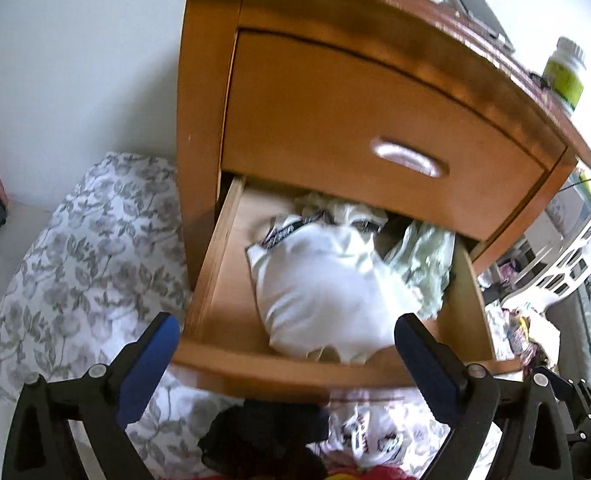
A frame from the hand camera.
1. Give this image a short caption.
Gripper before an open wooden drawer
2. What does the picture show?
A robot gripper's open jaws face a wooden cabinet with its lower drawer pulled out and some cloth items inside, with a floral sheet around it.
3. Is it the case that the point at (364, 427) is closer to the camera than the spot at pixel (152, 167)? Write 1 for yes and 0 for no.
1
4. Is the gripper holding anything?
No, its jaws are open and don't appear to be holding anything.
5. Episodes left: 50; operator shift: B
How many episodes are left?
50 episodes
